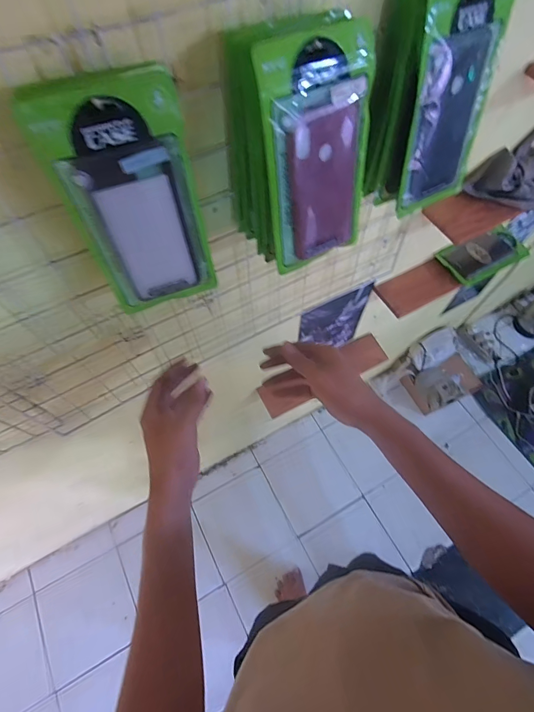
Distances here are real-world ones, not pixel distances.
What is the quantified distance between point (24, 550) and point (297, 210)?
4.649 feet

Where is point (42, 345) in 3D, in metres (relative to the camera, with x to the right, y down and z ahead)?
(-0.295, -0.013, 0.473)

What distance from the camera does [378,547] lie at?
132.1 centimetres

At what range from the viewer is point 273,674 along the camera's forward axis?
0.354 meters

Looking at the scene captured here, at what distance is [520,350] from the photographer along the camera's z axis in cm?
165.1

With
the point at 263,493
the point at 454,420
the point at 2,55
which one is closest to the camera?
the point at 2,55

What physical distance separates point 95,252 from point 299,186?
0.207m

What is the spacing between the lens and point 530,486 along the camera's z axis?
141.1 cm

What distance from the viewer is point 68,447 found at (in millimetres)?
1110

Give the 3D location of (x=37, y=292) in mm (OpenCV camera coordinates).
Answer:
(-275, -75, 431)

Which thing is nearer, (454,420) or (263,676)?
(263,676)

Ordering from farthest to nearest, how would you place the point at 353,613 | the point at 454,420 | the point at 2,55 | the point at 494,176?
the point at 454,420 → the point at 494,176 → the point at 353,613 → the point at 2,55

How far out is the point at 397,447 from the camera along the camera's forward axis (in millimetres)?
379

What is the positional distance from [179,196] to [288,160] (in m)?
0.107

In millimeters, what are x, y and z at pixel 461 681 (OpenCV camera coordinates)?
(143, 239, 265)

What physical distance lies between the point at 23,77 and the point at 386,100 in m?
0.344

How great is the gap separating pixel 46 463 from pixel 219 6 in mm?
1185

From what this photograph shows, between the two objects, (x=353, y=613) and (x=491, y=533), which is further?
(x=353, y=613)

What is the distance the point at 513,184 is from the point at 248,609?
1.399 metres

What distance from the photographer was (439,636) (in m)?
0.314

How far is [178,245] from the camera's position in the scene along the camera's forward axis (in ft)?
1.216

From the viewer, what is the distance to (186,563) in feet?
1.211

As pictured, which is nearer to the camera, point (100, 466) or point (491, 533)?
point (491, 533)
